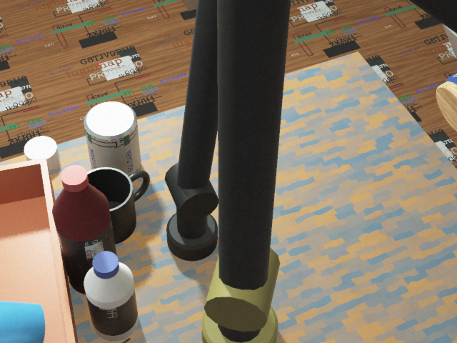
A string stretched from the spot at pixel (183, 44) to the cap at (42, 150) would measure forty-seven inches.
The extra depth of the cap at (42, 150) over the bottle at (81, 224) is nine inches.
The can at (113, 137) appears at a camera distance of forty-two inches.
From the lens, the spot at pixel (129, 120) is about forty-three inches away.
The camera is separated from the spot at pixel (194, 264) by forty-two inches.
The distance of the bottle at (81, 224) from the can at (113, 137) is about seven inches.
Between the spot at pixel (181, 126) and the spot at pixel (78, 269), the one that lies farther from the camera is the spot at pixel (181, 126).
